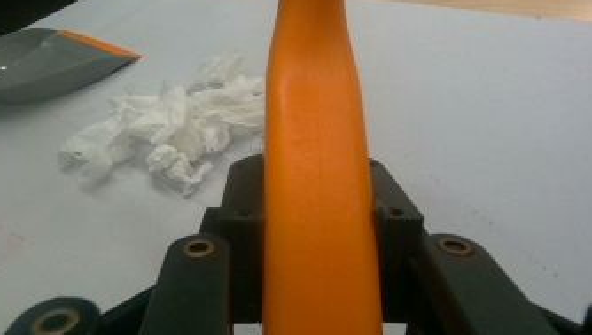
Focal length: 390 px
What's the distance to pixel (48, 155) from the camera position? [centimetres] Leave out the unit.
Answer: 30
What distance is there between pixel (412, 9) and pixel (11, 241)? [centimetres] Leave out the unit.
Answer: 39
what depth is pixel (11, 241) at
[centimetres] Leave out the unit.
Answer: 24
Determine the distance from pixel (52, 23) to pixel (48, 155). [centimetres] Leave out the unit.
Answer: 31
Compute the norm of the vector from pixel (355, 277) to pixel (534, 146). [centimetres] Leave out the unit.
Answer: 21
